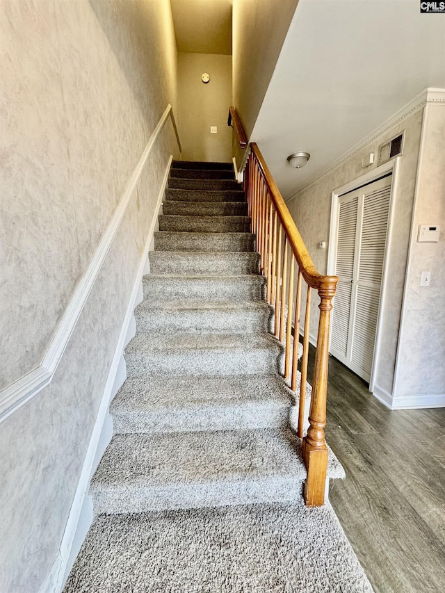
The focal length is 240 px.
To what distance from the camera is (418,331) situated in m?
1.85

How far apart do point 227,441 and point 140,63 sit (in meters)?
2.66

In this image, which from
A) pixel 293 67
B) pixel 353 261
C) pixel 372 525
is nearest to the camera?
pixel 372 525

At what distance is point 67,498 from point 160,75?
356 cm

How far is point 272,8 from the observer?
4.67 feet

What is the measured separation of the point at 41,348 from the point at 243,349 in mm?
1003

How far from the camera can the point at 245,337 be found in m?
1.59

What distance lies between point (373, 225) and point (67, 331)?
2508 mm

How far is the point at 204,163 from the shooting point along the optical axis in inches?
142

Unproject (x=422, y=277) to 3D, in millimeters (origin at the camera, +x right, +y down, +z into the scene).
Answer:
(1499, -146, 1782)

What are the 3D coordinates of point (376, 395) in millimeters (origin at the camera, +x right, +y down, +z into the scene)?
(1343, 861, 2072)

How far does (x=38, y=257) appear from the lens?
0.71 metres

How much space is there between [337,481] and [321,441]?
0.53 meters

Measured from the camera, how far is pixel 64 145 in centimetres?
84

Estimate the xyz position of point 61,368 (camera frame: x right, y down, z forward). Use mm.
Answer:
(-545, 245, 804)

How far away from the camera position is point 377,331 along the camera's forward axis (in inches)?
81.8

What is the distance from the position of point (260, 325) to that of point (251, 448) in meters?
0.76

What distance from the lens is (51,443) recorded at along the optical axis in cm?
75

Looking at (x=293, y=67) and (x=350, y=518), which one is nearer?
(x=350, y=518)

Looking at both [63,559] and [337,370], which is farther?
[337,370]

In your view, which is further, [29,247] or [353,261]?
[353,261]

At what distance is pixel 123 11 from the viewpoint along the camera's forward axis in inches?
55.5

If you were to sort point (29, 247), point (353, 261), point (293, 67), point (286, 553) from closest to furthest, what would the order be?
point (29, 247) < point (286, 553) < point (293, 67) < point (353, 261)
